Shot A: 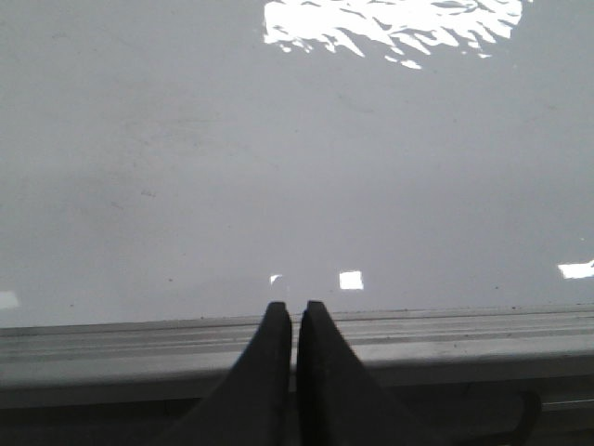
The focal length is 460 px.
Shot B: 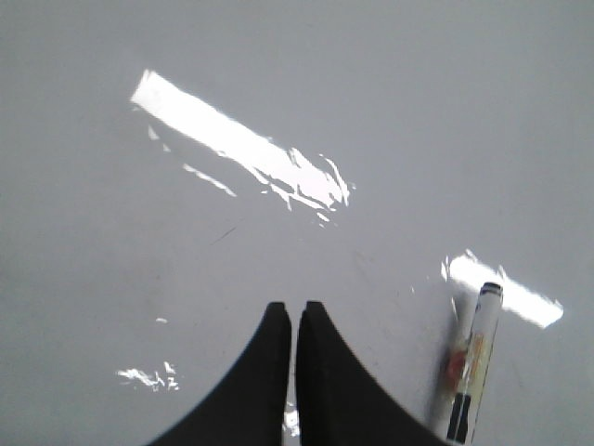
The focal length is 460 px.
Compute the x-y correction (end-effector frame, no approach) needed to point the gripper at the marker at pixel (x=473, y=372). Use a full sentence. You point straight at the marker at pixel (x=473, y=372) after moving 12.1cm right and 14.3cm down.
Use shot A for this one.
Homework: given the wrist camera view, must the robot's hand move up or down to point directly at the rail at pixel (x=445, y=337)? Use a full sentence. In the camera picture, the vertical way to aim at the rail at pixel (x=445, y=337) is down.
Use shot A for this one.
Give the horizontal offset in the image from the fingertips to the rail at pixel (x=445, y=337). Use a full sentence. The side offset from the fingertips to the rail at pixel (x=445, y=337) works out to 5.9cm right.
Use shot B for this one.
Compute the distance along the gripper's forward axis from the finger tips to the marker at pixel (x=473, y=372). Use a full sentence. The forward offset of the marker at pixel (x=473, y=372) from the gripper's fingertips along the tool axis is 15.3cm.
